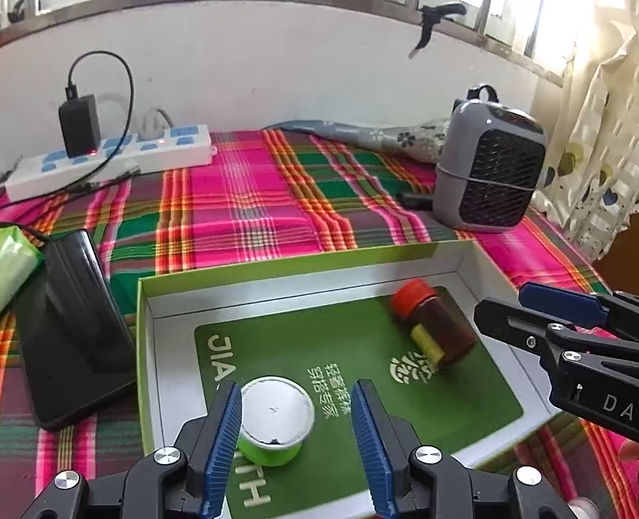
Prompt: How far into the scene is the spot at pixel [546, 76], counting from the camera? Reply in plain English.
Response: The camera's distance to the spot at pixel [546, 76] comes out to 20.5 in.

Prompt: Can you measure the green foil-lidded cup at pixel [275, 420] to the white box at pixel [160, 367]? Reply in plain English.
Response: Straight-line distance, the green foil-lidded cup at pixel [275, 420] to the white box at pixel [160, 367]: 3.3 in.

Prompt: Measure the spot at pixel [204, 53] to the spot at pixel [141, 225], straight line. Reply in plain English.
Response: distance from the spot at pixel [204, 53] to the spot at pixel [141, 225] is roughly 11.2 in

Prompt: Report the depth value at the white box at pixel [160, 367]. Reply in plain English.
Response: Along the camera's viewing axis, the white box at pixel [160, 367] is 6.7 in out.

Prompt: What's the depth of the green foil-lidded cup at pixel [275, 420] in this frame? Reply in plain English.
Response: The green foil-lidded cup at pixel [275, 420] is at a depth of 5.1 in.

